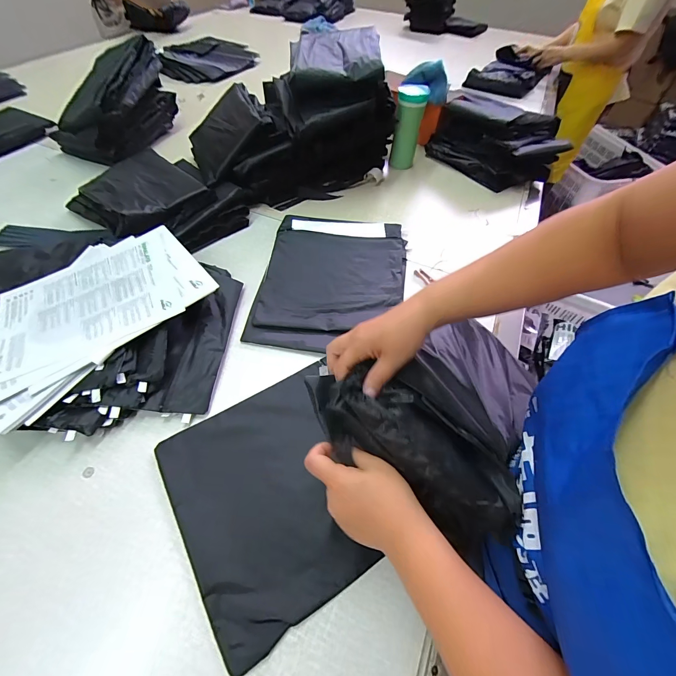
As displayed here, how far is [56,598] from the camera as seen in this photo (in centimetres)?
36.5

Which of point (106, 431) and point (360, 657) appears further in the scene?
point (106, 431)

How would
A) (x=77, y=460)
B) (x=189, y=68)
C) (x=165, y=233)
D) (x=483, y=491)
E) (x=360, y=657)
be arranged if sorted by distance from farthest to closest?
1. (x=189, y=68)
2. (x=165, y=233)
3. (x=77, y=460)
4. (x=360, y=657)
5. (x=483, y=491)

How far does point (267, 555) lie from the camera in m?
0.383

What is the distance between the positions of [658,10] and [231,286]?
2.329m

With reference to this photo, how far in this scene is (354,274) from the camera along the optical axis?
26.33 inches

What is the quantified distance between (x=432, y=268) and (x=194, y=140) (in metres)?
0.690

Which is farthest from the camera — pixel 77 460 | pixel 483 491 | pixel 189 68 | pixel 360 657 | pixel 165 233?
pixel 189 68

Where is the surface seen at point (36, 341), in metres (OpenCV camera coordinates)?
(-0.469, 0.006, 0.505)

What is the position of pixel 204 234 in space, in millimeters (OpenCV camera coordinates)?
(-289, -224, 705)

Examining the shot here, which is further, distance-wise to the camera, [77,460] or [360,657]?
[77,460]

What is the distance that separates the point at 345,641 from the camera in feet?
1.125

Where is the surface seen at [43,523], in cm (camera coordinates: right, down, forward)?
(-36.5, 23.0, 40.3)

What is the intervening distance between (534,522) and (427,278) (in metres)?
0.494

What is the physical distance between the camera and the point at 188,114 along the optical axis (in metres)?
1.144

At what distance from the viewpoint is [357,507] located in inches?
11.70

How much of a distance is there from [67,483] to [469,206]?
99.5cm

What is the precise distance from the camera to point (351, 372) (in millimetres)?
356

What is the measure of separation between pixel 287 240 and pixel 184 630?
0.644 metres

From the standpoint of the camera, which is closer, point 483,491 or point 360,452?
point 483,491

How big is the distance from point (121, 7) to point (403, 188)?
1.899 metres

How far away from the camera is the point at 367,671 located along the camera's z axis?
329 millimetres

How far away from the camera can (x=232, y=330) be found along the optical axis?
0.578 m
